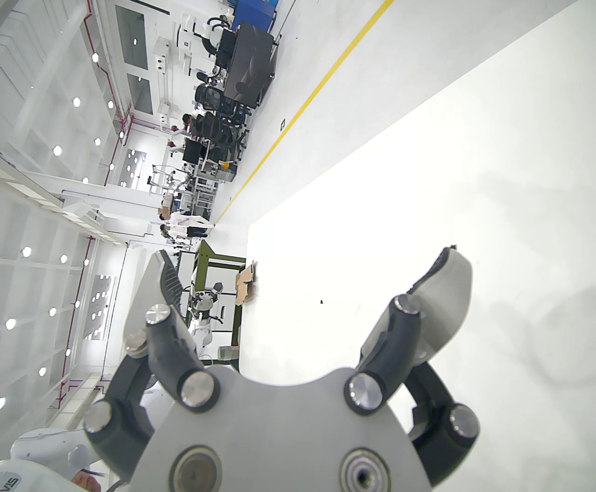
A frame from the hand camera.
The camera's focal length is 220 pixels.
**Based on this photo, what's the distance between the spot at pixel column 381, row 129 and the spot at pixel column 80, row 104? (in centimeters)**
694.7

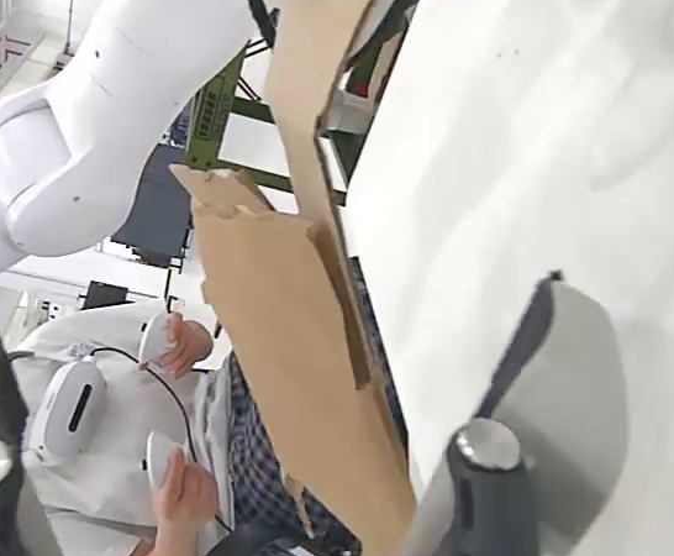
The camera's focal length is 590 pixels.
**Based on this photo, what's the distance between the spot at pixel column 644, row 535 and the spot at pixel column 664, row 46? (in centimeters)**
21.8

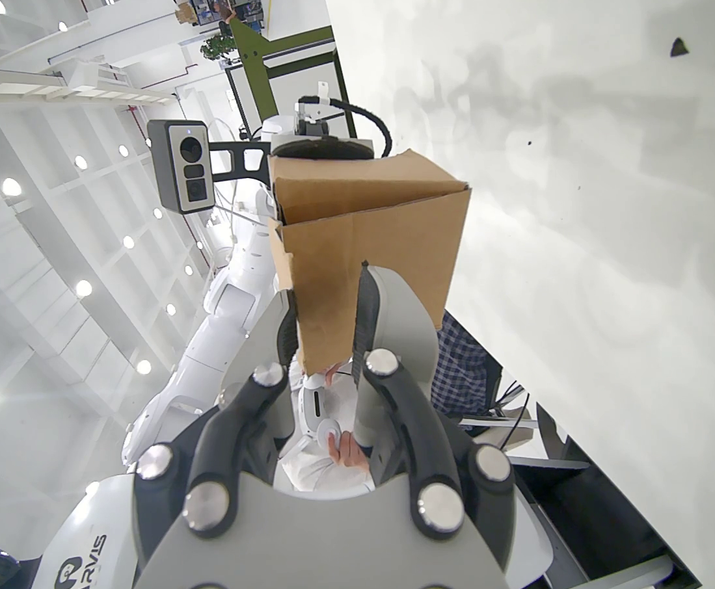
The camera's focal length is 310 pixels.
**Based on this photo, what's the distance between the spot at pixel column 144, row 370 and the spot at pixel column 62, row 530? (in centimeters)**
561.2

